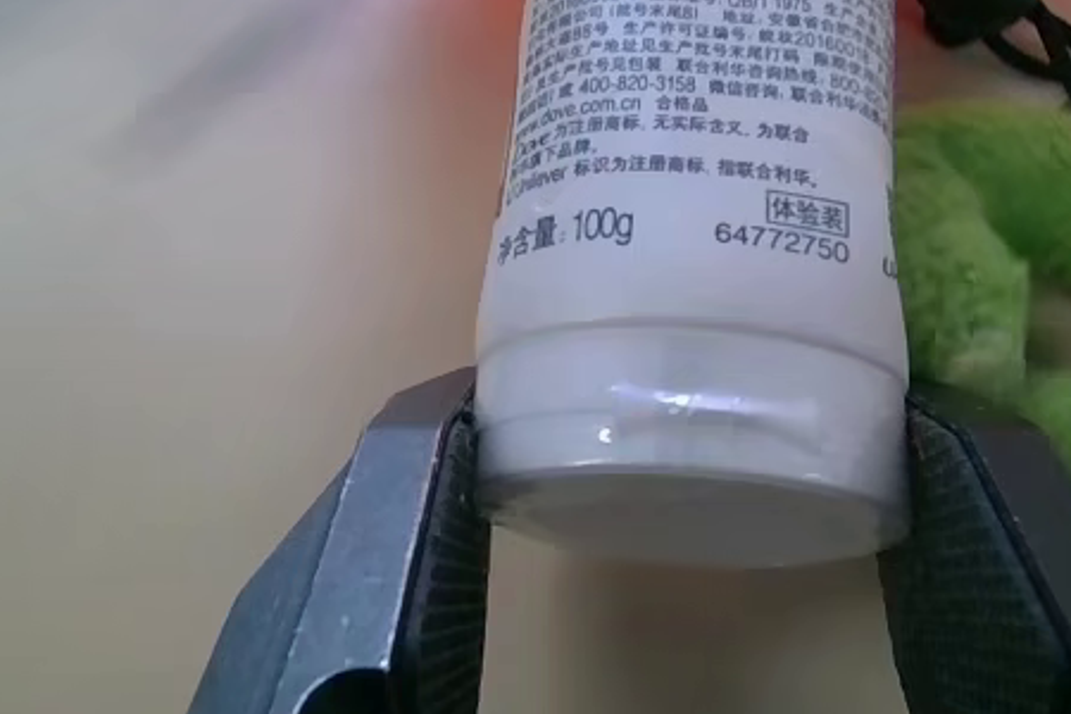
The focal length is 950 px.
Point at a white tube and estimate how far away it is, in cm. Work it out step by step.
Location: (700, 101)
Edges: (505, 178), (893, 178)
Size in the image = 893 - 505 = 388 px
True size: about 3.9 cm
Distance from the camera = focal length * true size / size in the image = 950 * 3.9 / 388 = 9.5 cm
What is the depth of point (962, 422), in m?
0.077
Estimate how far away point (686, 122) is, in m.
0.087
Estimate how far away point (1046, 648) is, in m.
0.059
